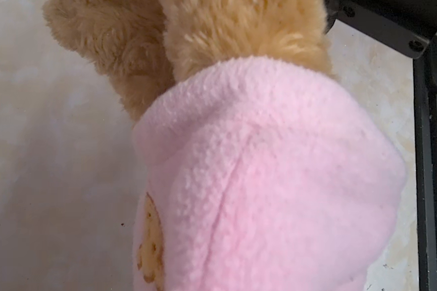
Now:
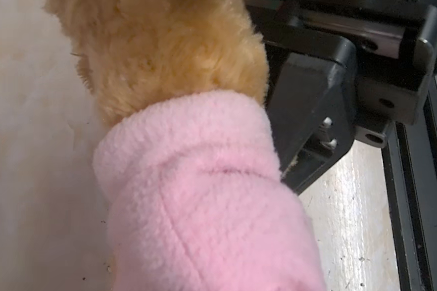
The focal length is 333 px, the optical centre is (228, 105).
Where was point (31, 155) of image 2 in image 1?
[90, 102]
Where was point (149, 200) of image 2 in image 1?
moved
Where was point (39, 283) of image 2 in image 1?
[80, 219]
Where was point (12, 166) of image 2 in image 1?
[71, 108]
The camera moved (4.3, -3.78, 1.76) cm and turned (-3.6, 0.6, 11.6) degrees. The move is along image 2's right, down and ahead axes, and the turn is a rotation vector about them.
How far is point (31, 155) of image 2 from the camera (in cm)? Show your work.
Same point in image 1: (90, 102)
Lens distortion: small
Without the rotation = (90, 102) rotated by (3.6, -0.6, -11.6) degrees = (86, 109)
Disparity in x = 86 − 31 = 55 px
Pixels from centre = 86 − 228 = -142 px
Depth = (focal length × move right − pixels from centre × move ahead) ÷ disparity = (333 × 4.3 − (-142) × 1.76) ÷ 55 = (1431.9 − (-249.92)) ÷ 55 = 1681.82 ÷ 55 = 30.6 cm
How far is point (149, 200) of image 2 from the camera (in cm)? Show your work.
Same point in image 1: it moved, so can't triangulate
Depth by eye ≈ 7.8 cm
